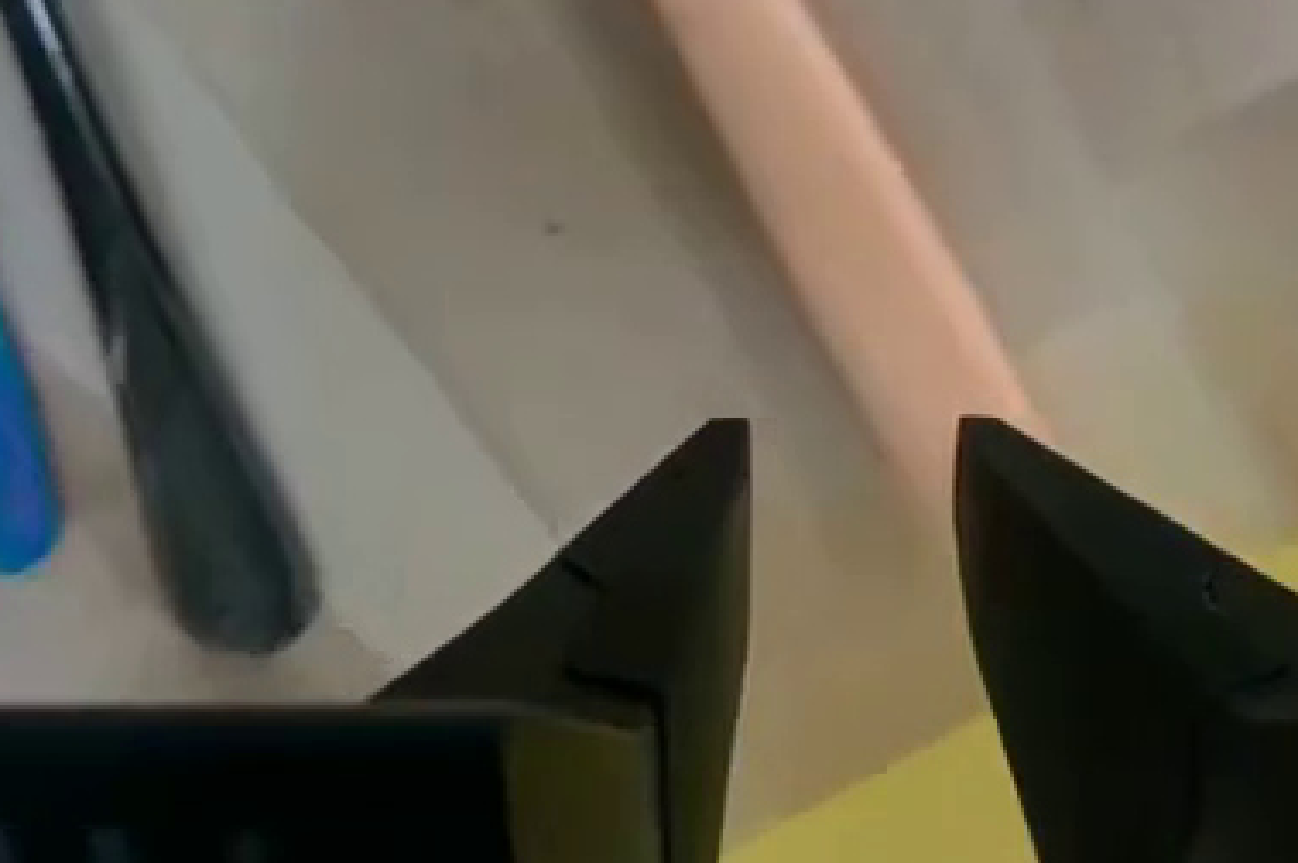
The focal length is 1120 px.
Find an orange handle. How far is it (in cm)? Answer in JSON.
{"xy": [895, 309], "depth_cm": 14.9}
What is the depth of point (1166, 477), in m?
0.159
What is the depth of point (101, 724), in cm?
3.5
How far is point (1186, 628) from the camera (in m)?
0.066
